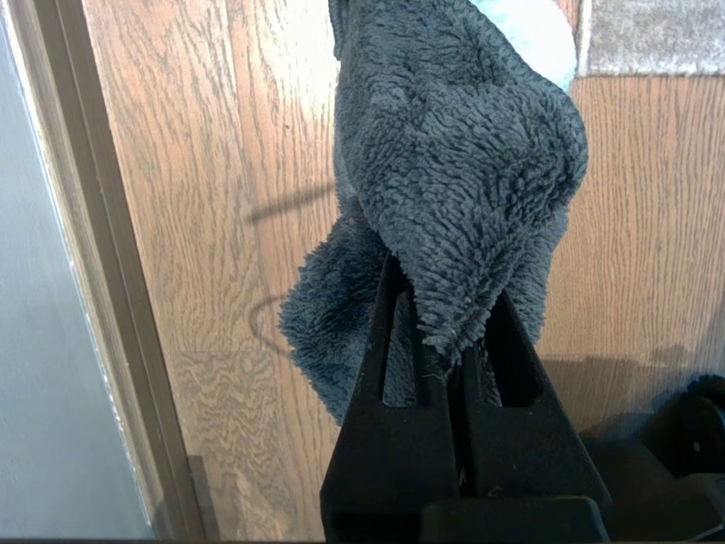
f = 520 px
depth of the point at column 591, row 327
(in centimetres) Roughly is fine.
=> Roughly 52 centimetres from the viewpoint.
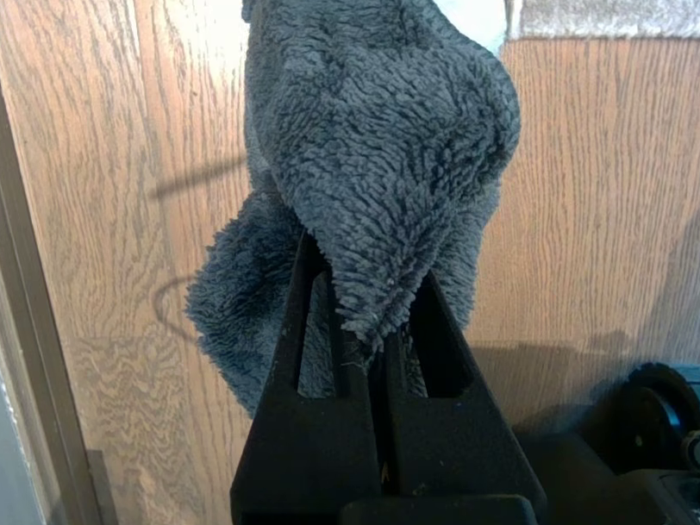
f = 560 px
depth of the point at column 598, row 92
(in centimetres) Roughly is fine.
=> Roughly 46 centimetres from the viewpoint.
